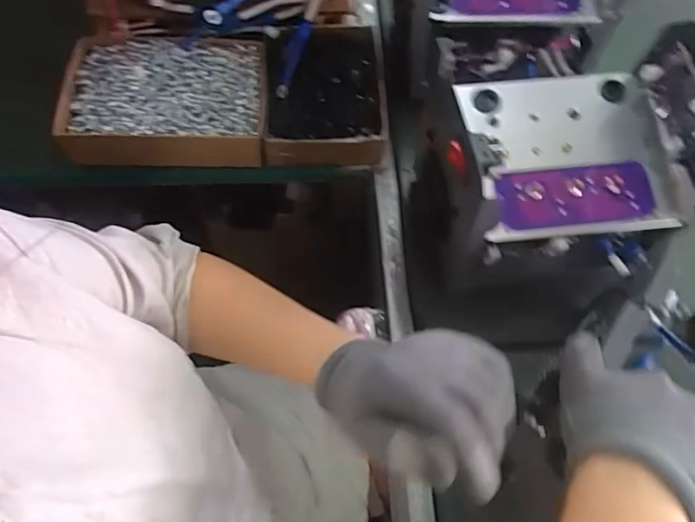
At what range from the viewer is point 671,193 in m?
0.482

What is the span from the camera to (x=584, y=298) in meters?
0.538

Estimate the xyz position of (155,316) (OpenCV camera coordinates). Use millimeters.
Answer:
(-139, 40, 393)

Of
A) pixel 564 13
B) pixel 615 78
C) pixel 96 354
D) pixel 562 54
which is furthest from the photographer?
pixel 562 54

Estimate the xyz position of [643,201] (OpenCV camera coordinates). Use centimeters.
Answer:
(25.1, -5.0, 46.0)

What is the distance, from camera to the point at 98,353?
1.010ft

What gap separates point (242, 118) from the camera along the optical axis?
59.6 centimetres

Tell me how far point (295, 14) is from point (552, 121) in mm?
332

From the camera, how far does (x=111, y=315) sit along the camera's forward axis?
1.074ft

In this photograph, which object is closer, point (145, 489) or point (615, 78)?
point (145, 489)

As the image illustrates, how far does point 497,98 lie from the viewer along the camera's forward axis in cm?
48.3

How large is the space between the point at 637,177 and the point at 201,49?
1.557 ft

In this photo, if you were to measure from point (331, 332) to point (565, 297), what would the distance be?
0.265 m

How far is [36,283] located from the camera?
11.46 inches

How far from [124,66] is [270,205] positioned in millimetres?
493

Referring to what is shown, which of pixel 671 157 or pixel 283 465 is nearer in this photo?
pixel 671 157

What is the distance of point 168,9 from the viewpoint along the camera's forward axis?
61.6cm

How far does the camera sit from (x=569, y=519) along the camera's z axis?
0.289 metres

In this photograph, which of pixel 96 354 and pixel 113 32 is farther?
pixel 113 32

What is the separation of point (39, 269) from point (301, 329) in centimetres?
18.5

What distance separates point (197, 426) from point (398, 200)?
34.4 cm

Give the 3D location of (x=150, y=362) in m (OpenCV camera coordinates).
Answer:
(-0.124, 0.064, 0.342)

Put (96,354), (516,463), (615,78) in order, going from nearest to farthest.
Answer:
(96,354) → (516,463) → (615,78)
